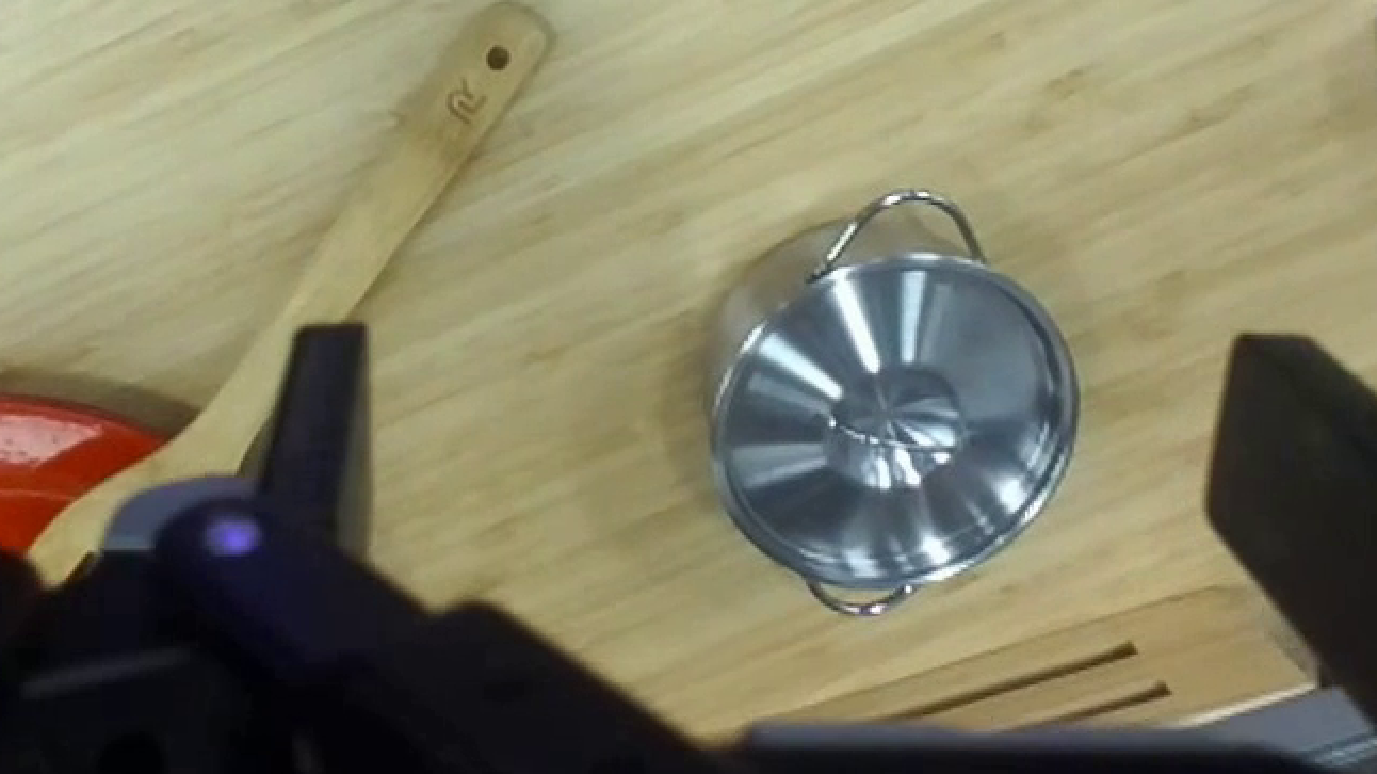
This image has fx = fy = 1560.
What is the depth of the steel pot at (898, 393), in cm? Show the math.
Real size: about 12.0 cm
Edge pixels: (738, 523), (1020, 285)
Apparent size = sqrt((1020 - 738)^2 + (523 - 285)^2) = 369 px
Depth = focal length * real size / apparent size = 1560 * 12.0 / 369 = 50.7 cm
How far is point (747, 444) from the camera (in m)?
0.509
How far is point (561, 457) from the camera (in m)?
0.568
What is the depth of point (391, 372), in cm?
55.3
